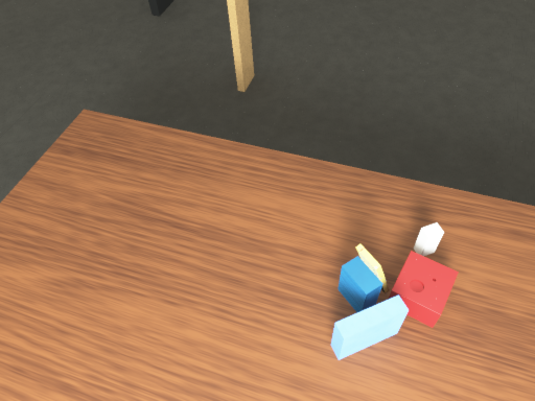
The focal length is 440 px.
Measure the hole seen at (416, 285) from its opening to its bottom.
6 millimetres.
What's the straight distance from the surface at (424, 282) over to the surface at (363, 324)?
156 millimetres.
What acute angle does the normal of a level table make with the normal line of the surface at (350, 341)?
90°.
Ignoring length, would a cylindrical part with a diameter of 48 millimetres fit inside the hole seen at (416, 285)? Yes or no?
No.
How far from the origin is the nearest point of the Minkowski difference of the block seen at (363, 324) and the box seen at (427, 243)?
145 millimetres.
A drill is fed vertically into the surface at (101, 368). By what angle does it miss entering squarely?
0°.
